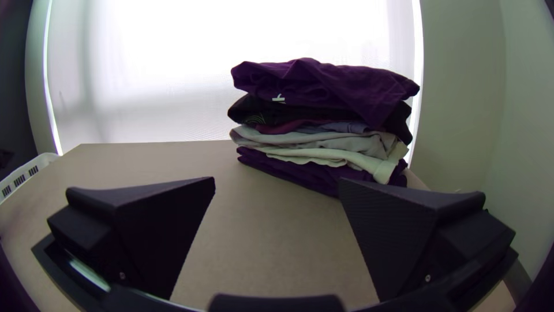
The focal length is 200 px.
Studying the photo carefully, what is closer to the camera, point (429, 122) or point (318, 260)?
point (318, 260)

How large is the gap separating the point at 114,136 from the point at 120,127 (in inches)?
2.55

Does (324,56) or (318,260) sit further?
(324,56)

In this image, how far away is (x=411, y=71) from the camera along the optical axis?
0.606 m

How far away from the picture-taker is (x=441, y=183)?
24.66 inches

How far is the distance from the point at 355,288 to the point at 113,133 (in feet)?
3.097

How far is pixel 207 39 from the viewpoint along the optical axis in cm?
55.5

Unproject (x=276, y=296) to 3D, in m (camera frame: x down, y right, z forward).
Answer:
(0.161, -0.001, 0.145)

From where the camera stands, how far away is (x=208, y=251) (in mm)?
201

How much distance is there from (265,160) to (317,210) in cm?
14.4

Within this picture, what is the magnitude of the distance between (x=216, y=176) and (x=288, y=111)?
19.4 cm

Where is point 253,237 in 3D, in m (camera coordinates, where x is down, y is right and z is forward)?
(0.134, -0.030, 0.227)

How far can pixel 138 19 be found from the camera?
0.502 meters

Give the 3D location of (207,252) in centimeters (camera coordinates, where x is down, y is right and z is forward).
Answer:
(14.7, -8.6, 19.9)

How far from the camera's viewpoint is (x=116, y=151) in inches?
19.83

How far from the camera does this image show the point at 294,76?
0.280m

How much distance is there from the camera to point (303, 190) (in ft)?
1.052

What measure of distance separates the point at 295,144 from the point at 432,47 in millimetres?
678

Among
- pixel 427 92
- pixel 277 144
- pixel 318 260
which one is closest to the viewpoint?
pixel 318 260

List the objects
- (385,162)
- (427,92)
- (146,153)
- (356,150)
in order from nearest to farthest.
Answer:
(385,162) → (356,150) → (146,153) → (427,92)

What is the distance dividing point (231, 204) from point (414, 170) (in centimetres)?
76.1

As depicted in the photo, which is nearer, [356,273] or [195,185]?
[195,185]

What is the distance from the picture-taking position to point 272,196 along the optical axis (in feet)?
1.020
